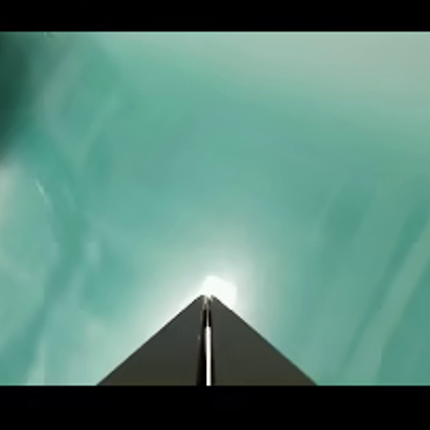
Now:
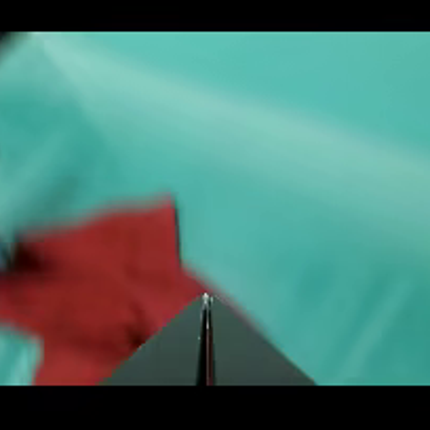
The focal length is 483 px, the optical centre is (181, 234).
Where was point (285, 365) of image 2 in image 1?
on the gripper
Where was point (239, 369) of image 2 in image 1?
on the gripper
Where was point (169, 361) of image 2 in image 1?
on the gripper
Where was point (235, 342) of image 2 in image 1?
on the gripper
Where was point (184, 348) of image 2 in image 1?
on the gripper
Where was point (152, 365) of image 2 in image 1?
on the gripper
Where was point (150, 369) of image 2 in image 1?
on the gripper
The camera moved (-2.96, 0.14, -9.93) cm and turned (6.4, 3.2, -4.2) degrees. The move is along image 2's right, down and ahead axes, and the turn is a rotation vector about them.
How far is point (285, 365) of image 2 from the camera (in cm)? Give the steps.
Same point in image 1: it moves with the camera, so can't triangulate
Depth by eye ≈ 11.4 cm
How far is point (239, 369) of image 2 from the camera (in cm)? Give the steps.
Same point in image 1: it moves with the camera, so can't triangulate
Depth by eye ≈ 11.2 cm
